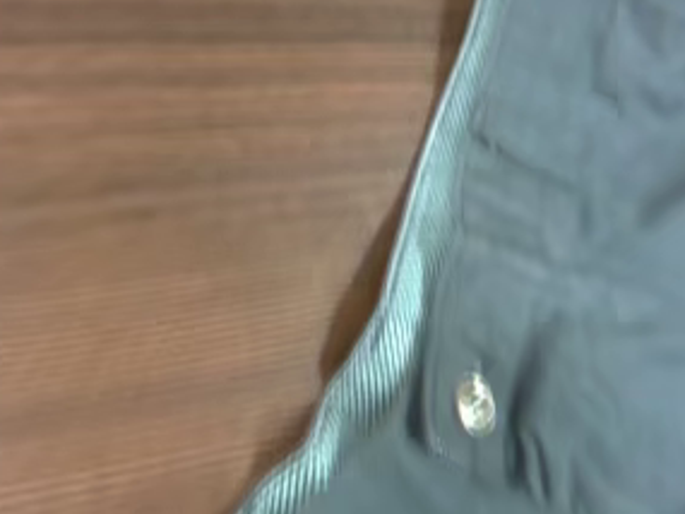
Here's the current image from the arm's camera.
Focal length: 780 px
1. Can you tell if pixel (630, 479) is closer to the camera than pixel (251, 428)? Answer yes or no.
no
2. Would you say pixel (289, 20) or pixel (599, 174) is farther from the camera?
pixel (599, 174)
3. Estimate the distance from the camera to pixel (602, 265).
269 mm
4. How far away from the viewer does pixel (527, 459) sit?
245 mm
5. Tell me the distance between pixel (599, 174) and pixel (527, 459).
103 mm
6. Checking: how far is pixel (602, 265) from pixel (251, 428)?
134 mm
